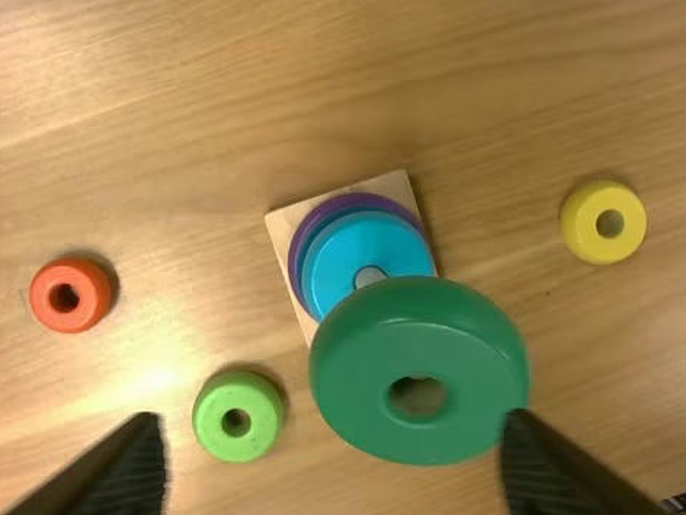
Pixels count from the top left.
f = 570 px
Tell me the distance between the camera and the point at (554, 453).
7.2 cm
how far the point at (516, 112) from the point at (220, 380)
23.7 cm
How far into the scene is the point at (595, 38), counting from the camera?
33.8 cm
